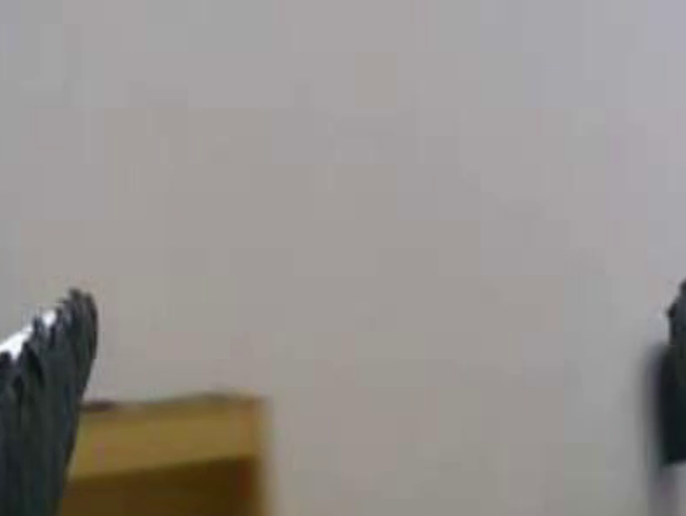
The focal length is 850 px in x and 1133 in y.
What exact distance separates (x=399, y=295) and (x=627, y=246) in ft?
2.860

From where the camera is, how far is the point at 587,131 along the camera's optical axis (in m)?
2.875

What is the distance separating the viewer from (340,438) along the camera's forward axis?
7.797 feet

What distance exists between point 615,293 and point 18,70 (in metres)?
1.906

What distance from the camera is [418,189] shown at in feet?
8.501

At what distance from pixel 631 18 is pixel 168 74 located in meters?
1.633

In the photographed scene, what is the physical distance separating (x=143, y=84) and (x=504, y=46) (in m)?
1.170

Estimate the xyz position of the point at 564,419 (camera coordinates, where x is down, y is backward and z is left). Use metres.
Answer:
(0.387, -2.682, -0.703)

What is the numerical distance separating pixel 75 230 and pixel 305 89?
2.382 feet

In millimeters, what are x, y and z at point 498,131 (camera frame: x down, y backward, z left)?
(-293, -2735, -493)

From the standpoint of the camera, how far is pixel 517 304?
8.777 feet

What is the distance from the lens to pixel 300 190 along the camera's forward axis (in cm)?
243.9

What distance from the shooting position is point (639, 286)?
2877 millimetres

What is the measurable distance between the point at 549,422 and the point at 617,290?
0.442 metres

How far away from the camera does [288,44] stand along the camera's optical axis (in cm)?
247.9

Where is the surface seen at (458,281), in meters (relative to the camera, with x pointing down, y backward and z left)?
(0.059, -2.602, -0.353)

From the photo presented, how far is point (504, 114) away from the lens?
9.027 feet

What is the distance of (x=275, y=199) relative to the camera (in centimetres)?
240.3
